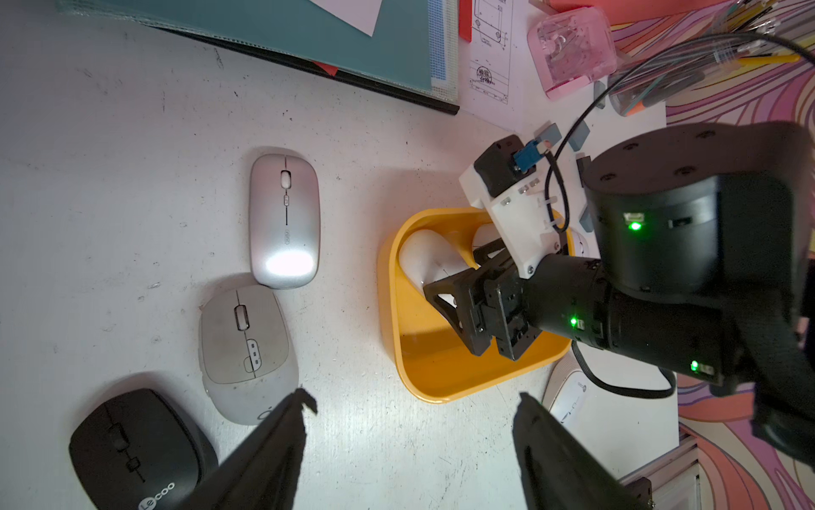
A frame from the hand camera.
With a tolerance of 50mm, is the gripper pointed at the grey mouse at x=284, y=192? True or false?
false
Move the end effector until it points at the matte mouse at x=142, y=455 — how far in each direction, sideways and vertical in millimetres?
180 left and 115 down
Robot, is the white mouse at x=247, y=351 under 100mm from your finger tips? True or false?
false
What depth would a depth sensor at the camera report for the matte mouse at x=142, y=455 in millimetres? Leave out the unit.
192
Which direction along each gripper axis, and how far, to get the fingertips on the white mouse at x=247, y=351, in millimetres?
122 left, 72 down and 97 forward
